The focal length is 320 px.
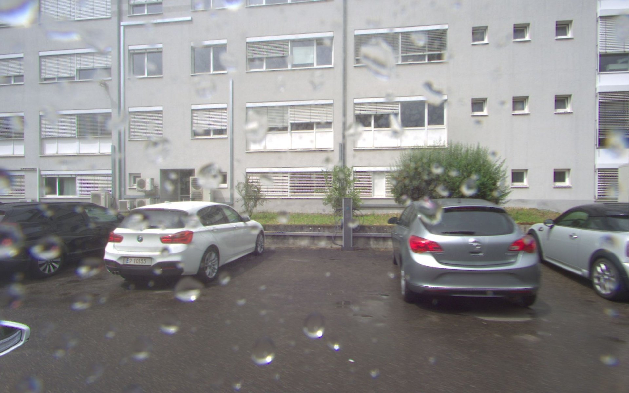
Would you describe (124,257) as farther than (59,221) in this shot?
No

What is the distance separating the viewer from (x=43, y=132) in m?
17.5

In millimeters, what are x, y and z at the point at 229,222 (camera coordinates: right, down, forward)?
(-1828, 418, 6859)

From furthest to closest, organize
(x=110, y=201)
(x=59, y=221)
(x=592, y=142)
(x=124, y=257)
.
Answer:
1. (x=110, y=201)
2. (x=592, y=142)
3. (x=59, y=221)
4. (x=124, y=257)

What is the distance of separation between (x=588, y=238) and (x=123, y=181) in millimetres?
18437

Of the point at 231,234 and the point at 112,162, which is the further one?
the point at 112,162

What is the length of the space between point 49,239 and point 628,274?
9860mm

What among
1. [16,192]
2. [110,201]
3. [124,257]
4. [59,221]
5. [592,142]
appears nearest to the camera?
[124,257]

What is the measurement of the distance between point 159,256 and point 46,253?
10.1 ft

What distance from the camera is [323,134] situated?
50.7 ft

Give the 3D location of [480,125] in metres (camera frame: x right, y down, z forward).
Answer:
(7.34, -3.29, 14.25)

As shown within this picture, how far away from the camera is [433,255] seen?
4250 mm

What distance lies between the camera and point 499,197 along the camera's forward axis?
9.70m

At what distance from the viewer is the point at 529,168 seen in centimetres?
1400

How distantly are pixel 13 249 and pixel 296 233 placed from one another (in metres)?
6.35

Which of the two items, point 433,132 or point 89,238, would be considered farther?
point 433,132

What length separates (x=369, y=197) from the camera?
1516 cm

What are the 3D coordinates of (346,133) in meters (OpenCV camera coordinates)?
(1.50, -3.10, 15.09)

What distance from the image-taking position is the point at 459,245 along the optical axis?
13.6 ft

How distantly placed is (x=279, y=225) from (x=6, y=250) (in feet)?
20.0

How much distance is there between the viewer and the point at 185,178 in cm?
1890

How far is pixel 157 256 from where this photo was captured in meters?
5.20

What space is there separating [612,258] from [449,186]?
5.17 meters
